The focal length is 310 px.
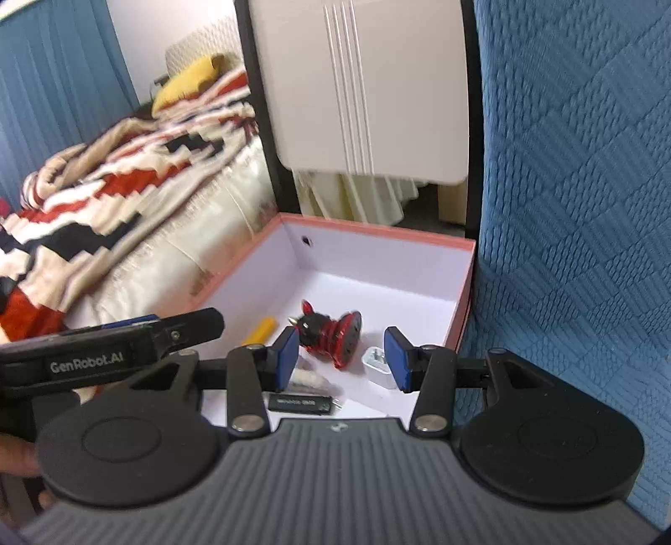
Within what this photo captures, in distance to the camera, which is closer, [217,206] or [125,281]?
[125,281]

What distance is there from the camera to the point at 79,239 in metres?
0.405

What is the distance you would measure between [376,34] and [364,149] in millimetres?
150

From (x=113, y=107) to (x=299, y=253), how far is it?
2690 millimetres

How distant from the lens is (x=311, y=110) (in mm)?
384

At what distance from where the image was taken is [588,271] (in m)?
0.278

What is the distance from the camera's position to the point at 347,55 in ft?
1.023

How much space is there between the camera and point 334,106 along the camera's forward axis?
0.364m

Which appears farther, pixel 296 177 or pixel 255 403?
pixel 296 177

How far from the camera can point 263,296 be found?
1.565ft

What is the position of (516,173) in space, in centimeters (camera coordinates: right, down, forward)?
(17.0, -7.9, 25.8)

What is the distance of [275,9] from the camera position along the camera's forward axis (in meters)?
0.308

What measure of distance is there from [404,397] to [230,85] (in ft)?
3.958

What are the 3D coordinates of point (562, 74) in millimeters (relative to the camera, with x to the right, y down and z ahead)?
(193, -158, 183)

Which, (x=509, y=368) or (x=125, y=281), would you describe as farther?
(x=125, y=281)

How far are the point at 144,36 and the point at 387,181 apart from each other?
231.7 centimetres

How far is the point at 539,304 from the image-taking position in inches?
12.93

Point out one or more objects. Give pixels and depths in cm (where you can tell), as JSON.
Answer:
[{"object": "pink box", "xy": [464, 302]}, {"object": "black lighter", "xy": [300, 403], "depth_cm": 34.4}]
